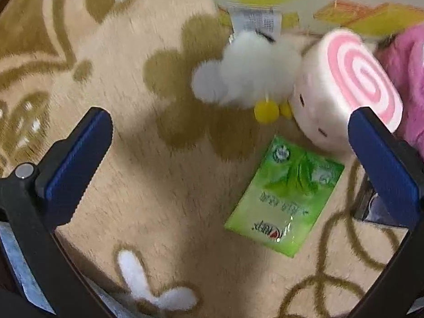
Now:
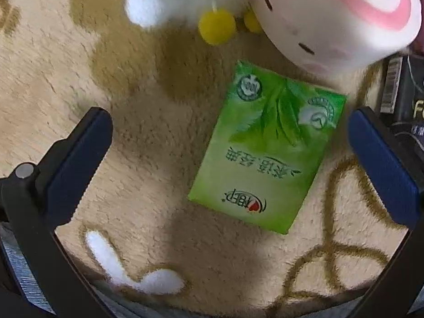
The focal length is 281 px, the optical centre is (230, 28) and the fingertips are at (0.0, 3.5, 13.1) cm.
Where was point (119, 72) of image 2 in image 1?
[181, 132]
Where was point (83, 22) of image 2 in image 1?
[156, 89]
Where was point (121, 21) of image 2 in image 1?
[187, 94]
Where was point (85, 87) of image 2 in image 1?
[150, 138]
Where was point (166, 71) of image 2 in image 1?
[218, 136]
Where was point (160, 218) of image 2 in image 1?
[192, 244]
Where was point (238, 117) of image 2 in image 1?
[272, 172]
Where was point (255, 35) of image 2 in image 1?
[287, 119]
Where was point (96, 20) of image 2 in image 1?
[166, 90]
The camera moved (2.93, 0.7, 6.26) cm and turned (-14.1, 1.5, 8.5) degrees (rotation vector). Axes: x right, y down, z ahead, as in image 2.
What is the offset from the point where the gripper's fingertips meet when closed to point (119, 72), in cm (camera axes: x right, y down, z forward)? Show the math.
Match in image 1: (181, 132)
Lens distortion: small
With the camera's turn undone = (181, 132) rotated by (14.1, -1.5, -8.5) degrees = (187, 65)
Disparity in x = 187 - 119 = 68 px
Pixels from centre = 187 - 230 = -43 px
Depth = (focal length * move right - pixels from centre * move ahead) / disparity = (281 * 2.93 - (-43) * 6.26) / 68 = (823.33 - (-269.18)) / 68 = 1092.51 / 68 = 16.1 cm
Right of the camera ~ -6.8 cm
Down from the camera ~ 2.6 cm
From the fingertips = (right, down, depth) - fingertips = (-6.8, 2.6, 16.1) - (0.0, 3.5, 13.1) = (-6.8, -0.9, 3.0) cm
Between the fingers? no
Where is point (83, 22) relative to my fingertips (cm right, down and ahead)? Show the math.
Match in image 1: (156, 89)
Lens distortion: too large to triangulate
Depth by eye ~ 16.0 cm
Right of the camera ~ -9.3 cm
Down from the camera ~ -0.4 cm
From the fingertips = (right, down, depth) - fingertips = (-9.3, -0.4, 16.0) - (0.0, 3.5, 13.1) = (-9.3, -3.9, 2.9) cm
Between the fingers? no
